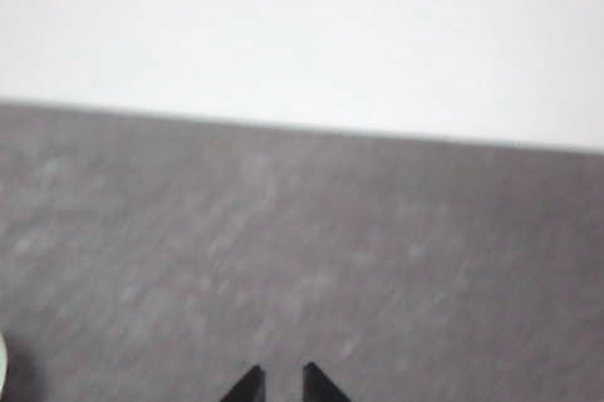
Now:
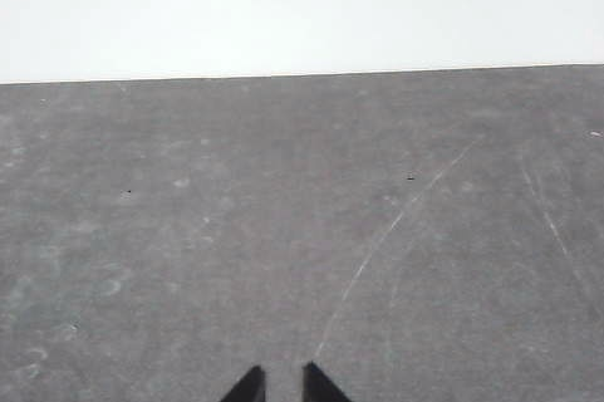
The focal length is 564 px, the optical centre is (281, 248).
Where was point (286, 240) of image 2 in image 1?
[525, 338]
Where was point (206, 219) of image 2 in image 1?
[439, 295]
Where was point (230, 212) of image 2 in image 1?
[464, 293]
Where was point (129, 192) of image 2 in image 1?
[366, 252]
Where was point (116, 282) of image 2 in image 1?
[347, 344]
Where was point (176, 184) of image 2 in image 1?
[411, 251]
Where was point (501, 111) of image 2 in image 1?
out of view
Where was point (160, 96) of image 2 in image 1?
[401, 153]
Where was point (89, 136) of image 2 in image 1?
[333, 186]
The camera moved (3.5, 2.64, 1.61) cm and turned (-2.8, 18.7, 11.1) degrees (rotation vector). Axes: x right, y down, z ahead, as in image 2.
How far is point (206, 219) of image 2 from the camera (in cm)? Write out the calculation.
In image 1: (439, 295)
Lens distortion: small
Corrected for the turn = (439, 295) rotated by (2.8, -18.7, -11.1) degrees = (255, 253)
Parallax in x = 255 − 206 = 49 px
Pixels from centre = 255 − 281 = -26 px
Depth = (focal length × move right − pixels from centre × move ahead) ÷ parallax = (564 × 3.5 − (-26) × 1.61) ÷ 49 = (1974 − (-41.86)) ÷ 49 = 2015.86 ÷ 49 = 41.1 cm
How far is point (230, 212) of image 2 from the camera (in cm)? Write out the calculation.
In image 1: (464, 293)
Lens distortion: small
Corrected for the turn = (464, 293) rotated by (2.8, -18.7, -11.1) degrees = (277, 247)
Parallax in x = 277 − 230 = 47 px
Pixels from centre = 277 − 281 = -4 px
Depth = (focal length × move right − pixels from centre × move ahead) ÷ parallax = (564 × 3.5 − (-4) × 1.61) ÷ 47 = (1974 − (-6.44)) ÷ 47 = 1980.44 ÷ 47 = 42.1 cm
